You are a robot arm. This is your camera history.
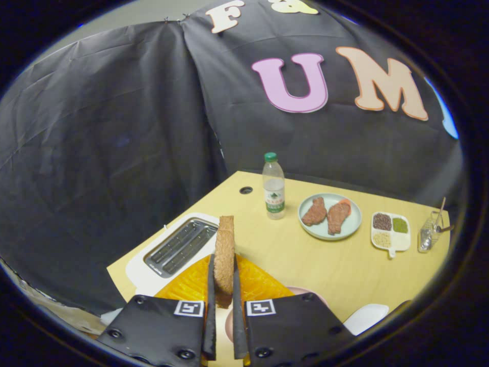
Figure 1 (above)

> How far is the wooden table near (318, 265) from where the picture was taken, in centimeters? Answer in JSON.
{"answer_cm": 32.4}
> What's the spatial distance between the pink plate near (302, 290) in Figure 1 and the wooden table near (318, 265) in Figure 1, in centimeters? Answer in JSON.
{"answer_cm": 9.5}
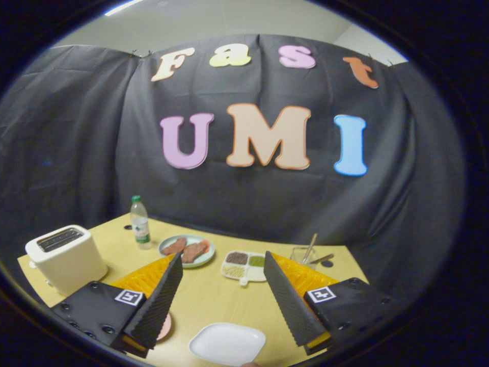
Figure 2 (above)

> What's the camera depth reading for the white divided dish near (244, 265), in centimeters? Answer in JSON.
{"answer_cm": 46.8}
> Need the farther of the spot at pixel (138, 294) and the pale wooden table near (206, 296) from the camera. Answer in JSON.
{"answer": "pale wooden table near (206, 296)"}
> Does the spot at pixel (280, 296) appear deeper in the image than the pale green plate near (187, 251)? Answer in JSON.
{"answer": false}
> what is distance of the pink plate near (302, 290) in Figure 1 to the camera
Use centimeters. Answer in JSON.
{"answer_cm": 25.3}
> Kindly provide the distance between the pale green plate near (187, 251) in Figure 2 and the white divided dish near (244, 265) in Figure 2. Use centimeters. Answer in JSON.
{"answer_cm": 20.5}
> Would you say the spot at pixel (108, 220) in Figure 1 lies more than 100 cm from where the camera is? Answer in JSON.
{"answer": false}
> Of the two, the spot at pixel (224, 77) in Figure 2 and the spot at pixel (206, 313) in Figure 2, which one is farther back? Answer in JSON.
{"answer": "spot at pixel (224, 77) in Figure 2"}
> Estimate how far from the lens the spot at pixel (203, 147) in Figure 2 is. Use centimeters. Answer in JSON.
{"answer_cm": 71.8}
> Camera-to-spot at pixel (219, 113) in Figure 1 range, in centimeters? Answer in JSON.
{"answer_cm": 78.6}
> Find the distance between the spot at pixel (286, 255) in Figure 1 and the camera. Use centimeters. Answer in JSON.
{"answer_cm": 37.0}
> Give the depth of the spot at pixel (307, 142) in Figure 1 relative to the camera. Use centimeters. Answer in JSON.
{"answer_cm": 64.7}
